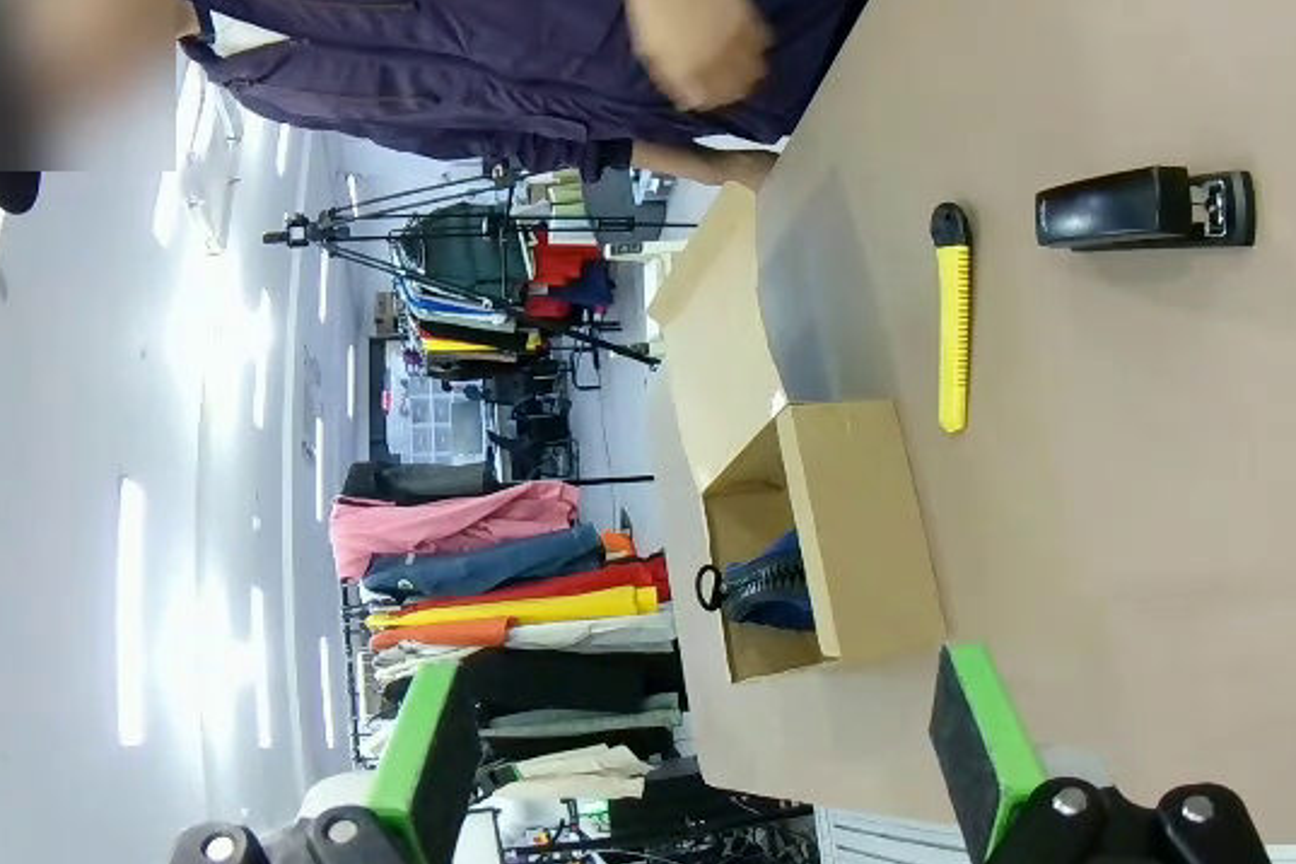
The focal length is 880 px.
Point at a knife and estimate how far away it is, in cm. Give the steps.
Location: (949, 319)
Edge pixels: (949, 203), (960, 430)
Size in pixels = √((960 − 949)² + (430 − 203)²) = 227 px
Real size ≈ 14.3 cm
Depth = focal length × real size ÷ size in pixels = 880 × 14.3 ÷ 227 = 55.4 cm
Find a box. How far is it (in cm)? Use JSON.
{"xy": [855, 524], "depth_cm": 58.7}
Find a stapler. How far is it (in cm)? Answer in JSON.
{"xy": [1140, 206], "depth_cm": 32.0}
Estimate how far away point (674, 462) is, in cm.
121.3
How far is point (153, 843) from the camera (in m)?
2.788
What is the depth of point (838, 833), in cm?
106.6
